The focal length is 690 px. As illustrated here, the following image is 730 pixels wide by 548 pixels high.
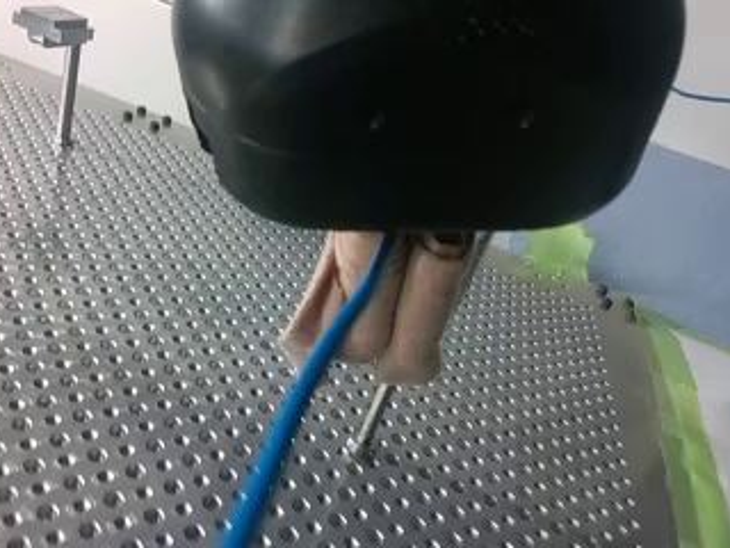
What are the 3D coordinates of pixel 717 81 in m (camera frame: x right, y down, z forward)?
(0.615, -0.336, 1.239)

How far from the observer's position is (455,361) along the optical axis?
52.2cm

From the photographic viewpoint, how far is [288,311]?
19.86 inches

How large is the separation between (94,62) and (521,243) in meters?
0.833

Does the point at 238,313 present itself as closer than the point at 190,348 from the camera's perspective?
No

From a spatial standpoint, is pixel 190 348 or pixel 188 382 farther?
pixel 190 348

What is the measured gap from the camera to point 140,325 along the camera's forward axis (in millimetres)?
434

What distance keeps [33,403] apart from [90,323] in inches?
3.11

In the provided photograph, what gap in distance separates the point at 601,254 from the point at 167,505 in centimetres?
65.7

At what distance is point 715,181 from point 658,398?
24.52 inches

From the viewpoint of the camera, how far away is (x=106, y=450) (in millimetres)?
337

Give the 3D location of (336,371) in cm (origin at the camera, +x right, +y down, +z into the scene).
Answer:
(-1.9, 6.5, 45.9)

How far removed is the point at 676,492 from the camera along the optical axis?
46.4 cm

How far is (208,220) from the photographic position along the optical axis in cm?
59.3

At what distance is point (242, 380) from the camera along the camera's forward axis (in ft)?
1.392

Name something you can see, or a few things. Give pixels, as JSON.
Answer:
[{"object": "blue cable", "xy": [297, 412]}]

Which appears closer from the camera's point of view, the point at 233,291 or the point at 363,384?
the point at 363,384

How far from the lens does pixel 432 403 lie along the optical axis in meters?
0.463
